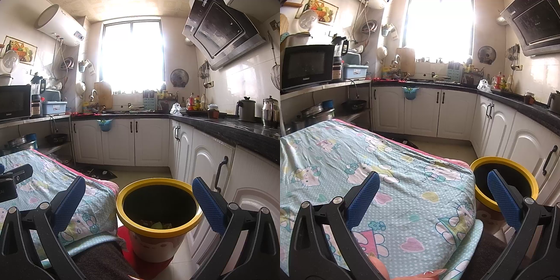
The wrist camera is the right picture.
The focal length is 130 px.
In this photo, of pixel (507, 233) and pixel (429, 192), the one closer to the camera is pixel (429, 192).
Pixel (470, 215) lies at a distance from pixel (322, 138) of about 557 mm.
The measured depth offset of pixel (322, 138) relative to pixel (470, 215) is 208 mm.
